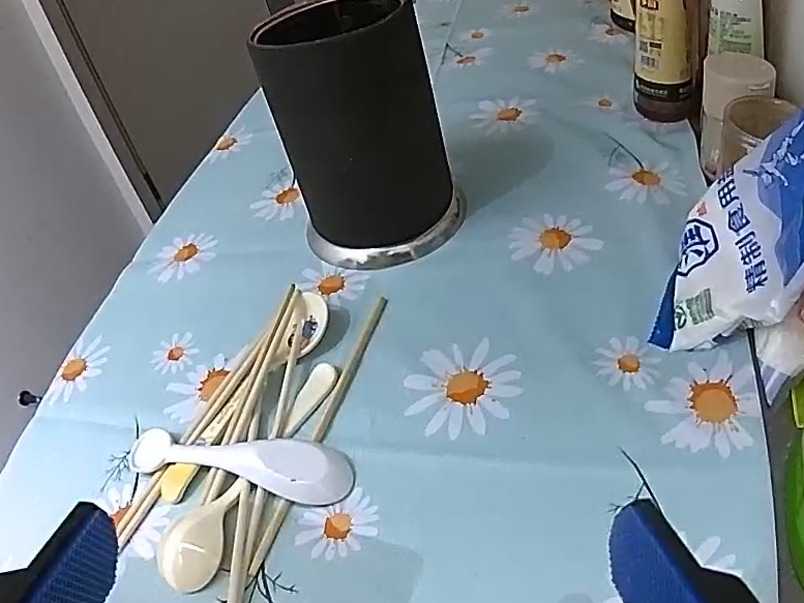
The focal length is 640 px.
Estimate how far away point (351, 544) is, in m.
0.299
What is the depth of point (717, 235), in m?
0.324
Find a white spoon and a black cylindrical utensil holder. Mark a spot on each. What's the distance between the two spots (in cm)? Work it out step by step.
White spoon: pixel (294, 470), depth ≈ 31.6 cm
Black cylindrical utensil holder: pixel (340, 63), depth ≈ 33.8 cm
Gap across the image ≈ 22.4 cm
Depth gap = 33.8 - 31.6 = 2.2 cm
Straight-line distance = sqrt(gap across the image^2 + depth gap^2) = sqrt(22.4^2 + 2.2^2) = 22.5 cm
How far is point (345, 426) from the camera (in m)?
0.350
